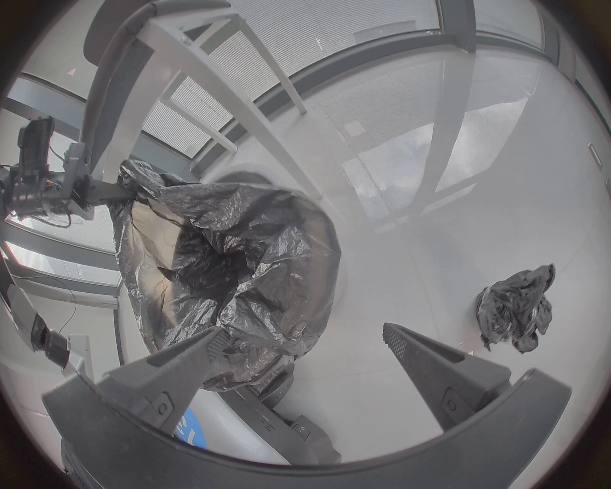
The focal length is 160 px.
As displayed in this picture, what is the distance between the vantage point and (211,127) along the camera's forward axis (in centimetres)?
51.8

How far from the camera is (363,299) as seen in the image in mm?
293

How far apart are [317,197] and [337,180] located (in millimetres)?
61

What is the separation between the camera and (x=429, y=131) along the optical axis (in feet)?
0.899

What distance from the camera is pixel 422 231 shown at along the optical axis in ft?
0.860

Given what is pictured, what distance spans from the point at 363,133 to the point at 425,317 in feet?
1.413

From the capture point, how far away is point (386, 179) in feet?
1.012

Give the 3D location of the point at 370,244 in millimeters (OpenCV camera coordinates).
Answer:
(126, -2, 305)

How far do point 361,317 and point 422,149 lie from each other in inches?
14.78

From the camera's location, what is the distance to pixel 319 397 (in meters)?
0.284

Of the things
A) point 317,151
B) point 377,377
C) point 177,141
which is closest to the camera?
point 377,377

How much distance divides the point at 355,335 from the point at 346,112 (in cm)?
56.5

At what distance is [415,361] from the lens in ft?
0.189

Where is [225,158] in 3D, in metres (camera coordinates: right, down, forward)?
(-0.353, -0.385, 0.631)

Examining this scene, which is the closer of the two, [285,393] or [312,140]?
[285,393]

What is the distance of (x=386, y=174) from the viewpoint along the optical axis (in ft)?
1.018

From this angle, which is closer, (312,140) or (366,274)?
(366,274)

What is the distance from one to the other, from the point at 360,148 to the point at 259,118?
267mm

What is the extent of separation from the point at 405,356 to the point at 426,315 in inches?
9.56

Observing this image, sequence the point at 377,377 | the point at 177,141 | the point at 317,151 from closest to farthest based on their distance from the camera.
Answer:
the point at 377,377 → the point at 317,151 → the point at 177,141

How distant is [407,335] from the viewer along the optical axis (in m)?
0.069

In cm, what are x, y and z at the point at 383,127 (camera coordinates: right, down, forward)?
(19.3, -29.3, 32.9)
